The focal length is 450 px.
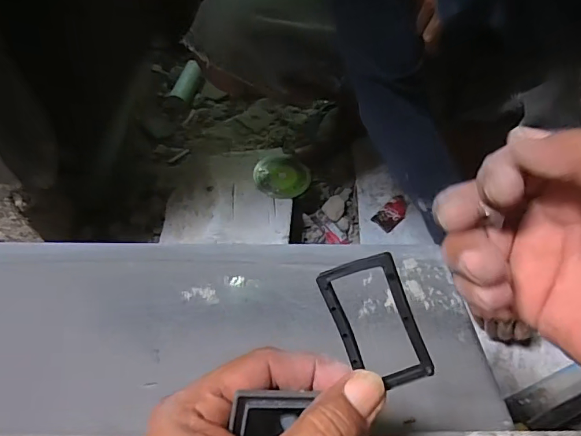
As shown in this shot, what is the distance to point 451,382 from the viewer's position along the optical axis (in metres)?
0.340

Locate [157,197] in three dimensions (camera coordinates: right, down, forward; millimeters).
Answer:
(-267, -41, 910)

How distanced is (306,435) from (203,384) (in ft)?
0.162

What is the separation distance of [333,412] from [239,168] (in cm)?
69.7

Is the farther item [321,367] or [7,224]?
[7,224]

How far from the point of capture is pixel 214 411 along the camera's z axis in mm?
192

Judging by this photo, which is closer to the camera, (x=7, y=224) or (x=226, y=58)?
(x=226, y=58)

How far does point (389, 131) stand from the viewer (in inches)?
23.97

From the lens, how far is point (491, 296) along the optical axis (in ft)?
0.686

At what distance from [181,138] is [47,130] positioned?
338 millimetres

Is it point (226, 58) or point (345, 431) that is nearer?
point (345, 431)

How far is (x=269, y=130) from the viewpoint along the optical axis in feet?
3.365

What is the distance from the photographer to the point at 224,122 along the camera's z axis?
1049mm

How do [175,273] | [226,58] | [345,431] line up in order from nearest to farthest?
[345,431]
[175,273]
[226,58]

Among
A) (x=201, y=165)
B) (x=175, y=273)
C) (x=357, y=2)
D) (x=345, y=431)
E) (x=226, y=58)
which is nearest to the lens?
(x=345, y=431)

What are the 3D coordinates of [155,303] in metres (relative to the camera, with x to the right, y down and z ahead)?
(-0.113, 0.072, 0.379)

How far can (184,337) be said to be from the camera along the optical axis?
36.1cm

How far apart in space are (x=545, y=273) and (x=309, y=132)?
0.802 metres

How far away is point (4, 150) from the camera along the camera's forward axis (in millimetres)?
586

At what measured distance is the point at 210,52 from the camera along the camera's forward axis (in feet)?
1.956

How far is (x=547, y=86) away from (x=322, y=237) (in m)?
0.457

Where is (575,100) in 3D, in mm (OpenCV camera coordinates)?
(298, -123, 478)

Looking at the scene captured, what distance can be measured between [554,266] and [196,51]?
0.512 metres
